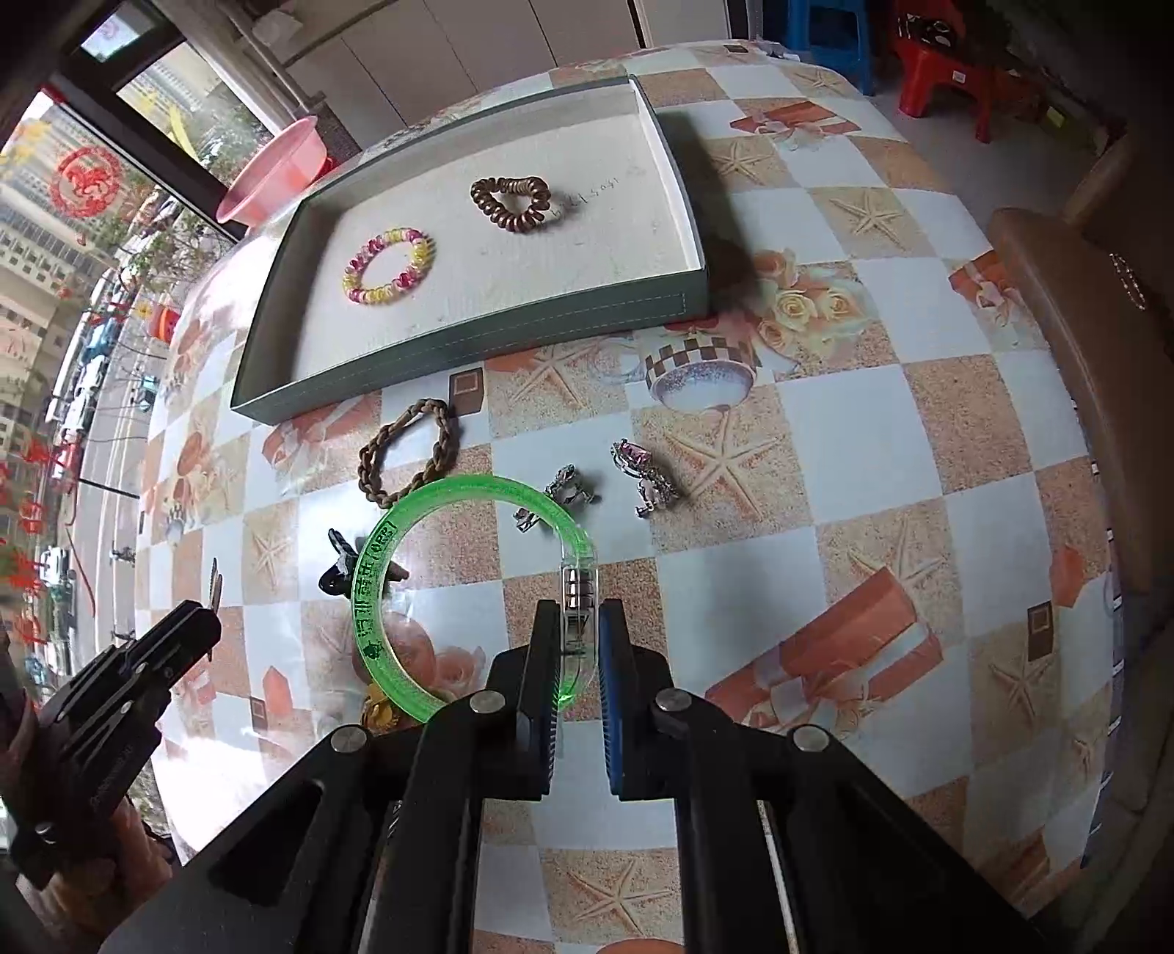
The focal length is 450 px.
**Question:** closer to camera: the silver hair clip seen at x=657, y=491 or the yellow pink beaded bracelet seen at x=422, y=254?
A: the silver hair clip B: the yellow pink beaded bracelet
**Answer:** A

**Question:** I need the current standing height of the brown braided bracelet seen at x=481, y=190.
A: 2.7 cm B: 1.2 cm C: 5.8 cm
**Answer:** A

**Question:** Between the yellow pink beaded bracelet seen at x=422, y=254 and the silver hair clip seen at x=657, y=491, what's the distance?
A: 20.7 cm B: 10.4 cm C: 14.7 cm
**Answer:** A

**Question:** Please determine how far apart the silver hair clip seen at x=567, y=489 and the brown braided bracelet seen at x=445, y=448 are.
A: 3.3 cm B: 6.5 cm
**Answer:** B

